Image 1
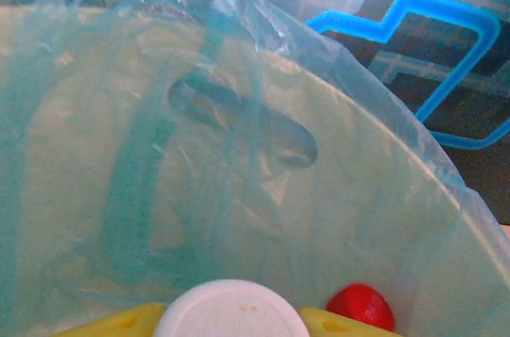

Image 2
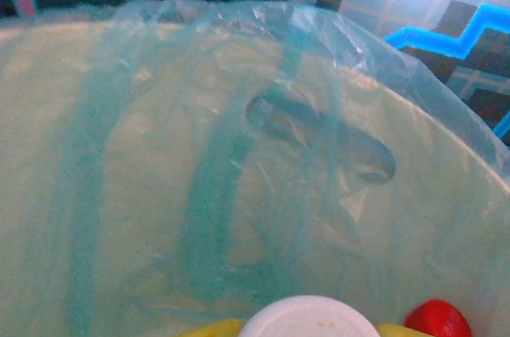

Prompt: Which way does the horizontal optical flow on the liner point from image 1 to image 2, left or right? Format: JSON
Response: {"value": "right"}

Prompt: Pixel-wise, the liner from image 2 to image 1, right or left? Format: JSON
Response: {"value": "left"}

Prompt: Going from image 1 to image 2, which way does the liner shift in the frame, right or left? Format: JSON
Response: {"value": "right"}

